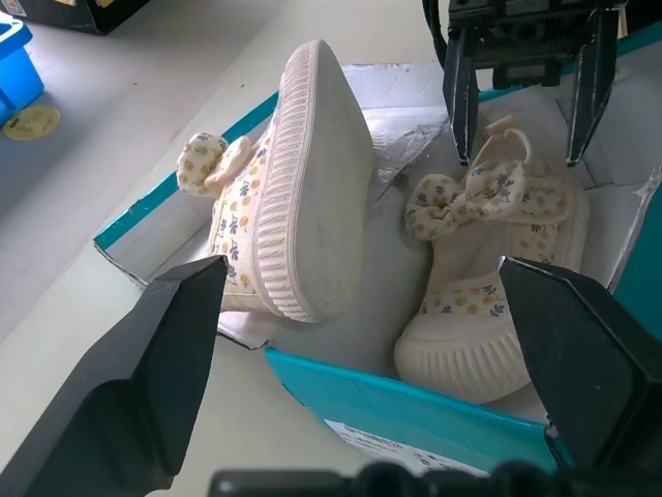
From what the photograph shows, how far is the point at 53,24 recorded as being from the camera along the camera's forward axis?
0.409 metres

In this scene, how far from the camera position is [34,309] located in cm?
24.1

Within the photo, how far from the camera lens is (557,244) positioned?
0.195 metres

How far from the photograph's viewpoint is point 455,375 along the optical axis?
0.165m

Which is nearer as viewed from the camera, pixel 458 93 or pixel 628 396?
pixel 628 396

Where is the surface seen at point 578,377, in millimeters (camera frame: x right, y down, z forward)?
(44, 22, 71)

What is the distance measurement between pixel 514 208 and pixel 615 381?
0.457 feet

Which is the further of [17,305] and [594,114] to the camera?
[17,305]

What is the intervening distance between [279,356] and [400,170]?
119 millimetres

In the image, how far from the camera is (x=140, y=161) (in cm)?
31.1

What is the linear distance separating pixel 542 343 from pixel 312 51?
0.487ft

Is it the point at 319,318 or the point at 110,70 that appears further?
the point at 110,70

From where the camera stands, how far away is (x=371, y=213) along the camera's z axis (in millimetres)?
196

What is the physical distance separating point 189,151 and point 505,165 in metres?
0.158

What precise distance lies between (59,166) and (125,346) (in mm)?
312

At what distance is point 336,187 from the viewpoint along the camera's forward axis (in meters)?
0.166

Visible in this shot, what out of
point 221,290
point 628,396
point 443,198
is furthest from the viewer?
point 443,198

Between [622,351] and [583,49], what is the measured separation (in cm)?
15.2

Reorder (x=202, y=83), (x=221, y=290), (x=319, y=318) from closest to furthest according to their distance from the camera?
1. (x=221, y=290)
2. (x=319, y=318)
3. (x=202, y=83)

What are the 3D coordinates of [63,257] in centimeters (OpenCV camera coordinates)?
(-17.2, 0.4, 26.1)

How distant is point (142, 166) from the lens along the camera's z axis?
0.307m

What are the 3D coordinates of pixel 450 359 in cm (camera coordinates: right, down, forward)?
(5.0, 4.5, 16.7)

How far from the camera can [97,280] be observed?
0.250 m
